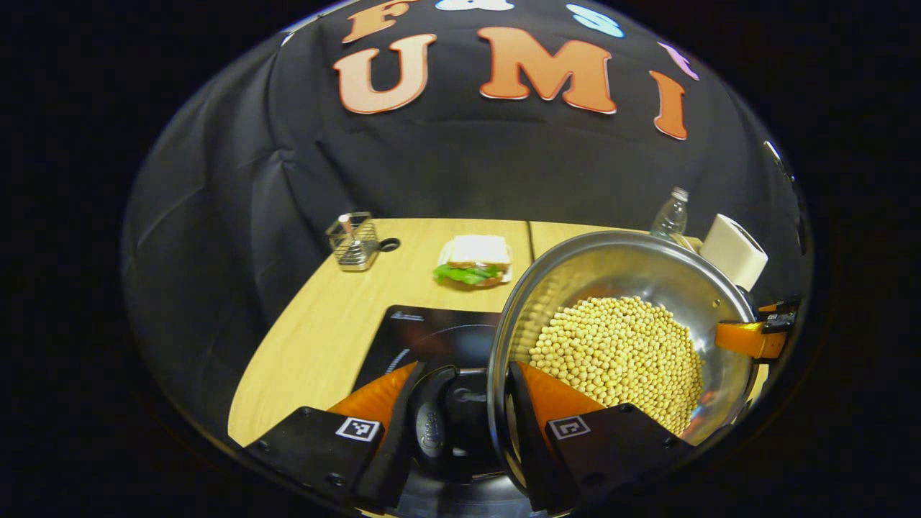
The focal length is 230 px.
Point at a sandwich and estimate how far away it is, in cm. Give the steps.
Pixel: (478, 263)
Endpoints: (445, 261), (510, 261)
Span in pixels = 510 − 445 = 65 px
True span ≈ 11.1 cm
Distance from the camera = focal length × true span / span in pixels = 230 × 11.1 / 65 = 39.3 cm
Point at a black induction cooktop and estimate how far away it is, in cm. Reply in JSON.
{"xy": [439, 337], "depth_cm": 29.0}
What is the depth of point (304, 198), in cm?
61.4
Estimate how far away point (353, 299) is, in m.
0.378
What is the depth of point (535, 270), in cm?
16.6
